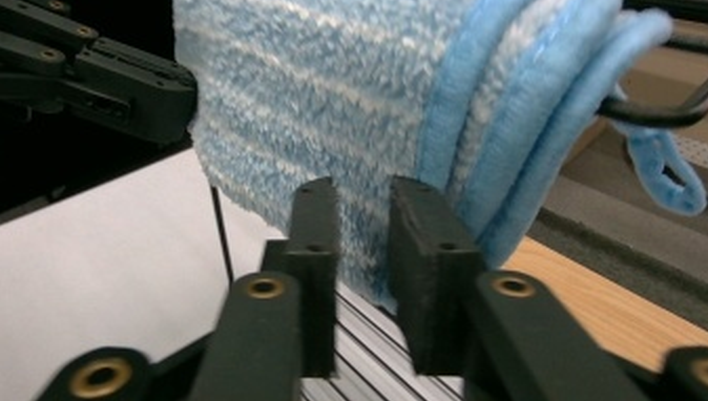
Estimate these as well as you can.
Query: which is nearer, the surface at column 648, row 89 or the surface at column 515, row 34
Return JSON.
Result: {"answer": "surface at column 515, row 34"}
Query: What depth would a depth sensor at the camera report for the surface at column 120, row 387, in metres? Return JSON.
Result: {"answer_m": 0.05}
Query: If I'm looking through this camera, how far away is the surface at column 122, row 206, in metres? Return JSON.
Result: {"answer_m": 0.48}
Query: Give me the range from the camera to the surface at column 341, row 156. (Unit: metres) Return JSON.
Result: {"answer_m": 0.14}
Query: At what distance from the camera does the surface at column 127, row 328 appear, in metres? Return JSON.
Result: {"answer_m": 0.36}
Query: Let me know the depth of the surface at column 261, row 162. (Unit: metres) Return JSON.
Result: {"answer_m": 0.16}
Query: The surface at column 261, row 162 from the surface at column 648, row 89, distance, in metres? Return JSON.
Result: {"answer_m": 1.34}
